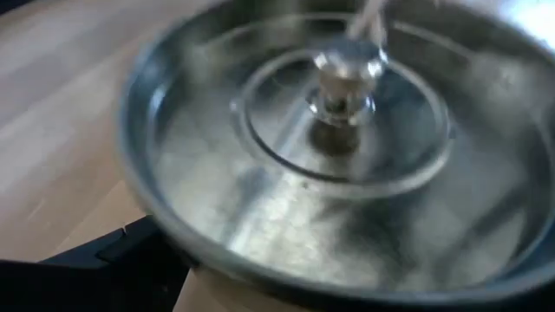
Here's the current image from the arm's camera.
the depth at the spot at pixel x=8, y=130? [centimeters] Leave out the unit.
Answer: 16.6
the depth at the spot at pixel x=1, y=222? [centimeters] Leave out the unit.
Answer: 12.9
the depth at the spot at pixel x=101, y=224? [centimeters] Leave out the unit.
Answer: 12.7
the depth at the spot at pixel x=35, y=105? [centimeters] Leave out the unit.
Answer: 18.0
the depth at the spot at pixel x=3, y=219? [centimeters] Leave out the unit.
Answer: 12.9
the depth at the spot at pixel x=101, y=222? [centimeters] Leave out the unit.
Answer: 12.8
